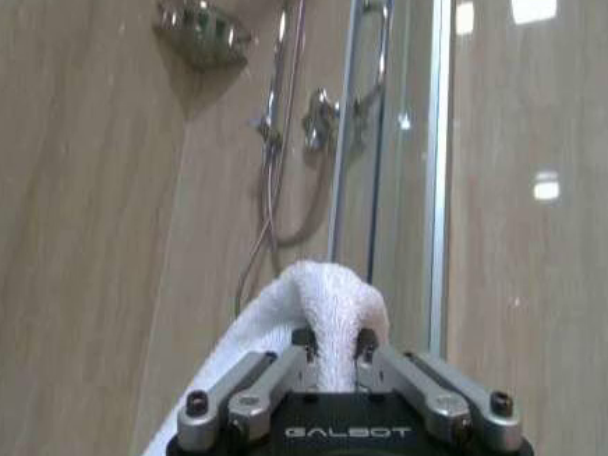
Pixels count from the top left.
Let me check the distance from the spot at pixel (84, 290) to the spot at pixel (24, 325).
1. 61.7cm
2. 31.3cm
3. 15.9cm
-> 3. 15.9cm
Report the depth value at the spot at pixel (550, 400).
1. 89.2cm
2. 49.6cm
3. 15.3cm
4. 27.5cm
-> 1. 89.2cm
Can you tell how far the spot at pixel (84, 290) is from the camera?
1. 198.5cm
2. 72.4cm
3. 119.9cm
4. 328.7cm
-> 3. 119.9cm
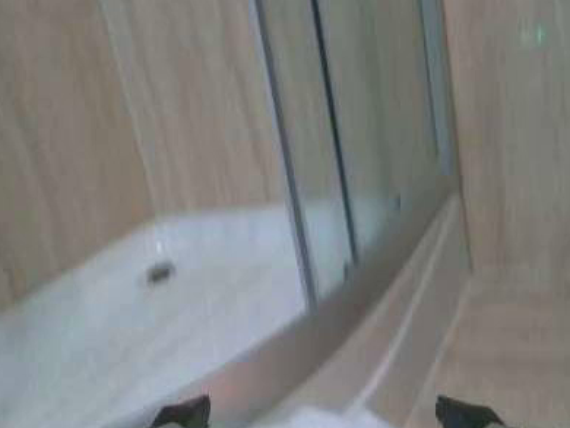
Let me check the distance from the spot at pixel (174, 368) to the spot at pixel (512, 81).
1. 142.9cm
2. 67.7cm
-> 2. 67.7cm
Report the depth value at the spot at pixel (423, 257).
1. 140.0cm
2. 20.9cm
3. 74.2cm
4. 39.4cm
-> 3. 74.2cm
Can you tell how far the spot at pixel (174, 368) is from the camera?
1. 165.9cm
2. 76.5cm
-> 2. 76.5cm
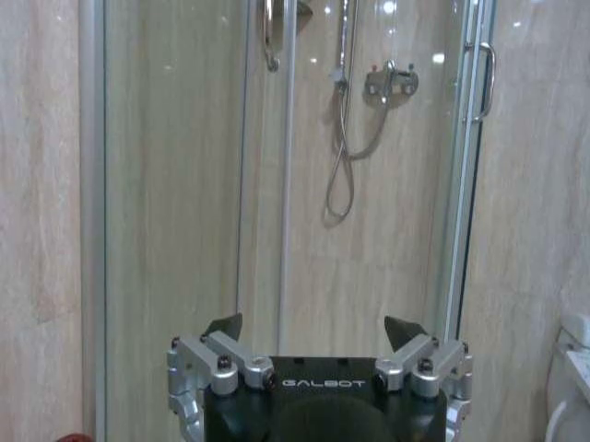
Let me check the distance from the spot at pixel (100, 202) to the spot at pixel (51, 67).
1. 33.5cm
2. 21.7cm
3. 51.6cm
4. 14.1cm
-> 2. 21.7cm
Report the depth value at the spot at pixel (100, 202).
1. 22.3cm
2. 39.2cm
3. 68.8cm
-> 3. 68.8cm
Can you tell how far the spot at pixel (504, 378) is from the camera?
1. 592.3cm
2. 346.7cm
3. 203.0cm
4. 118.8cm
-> 4. 118.8cm
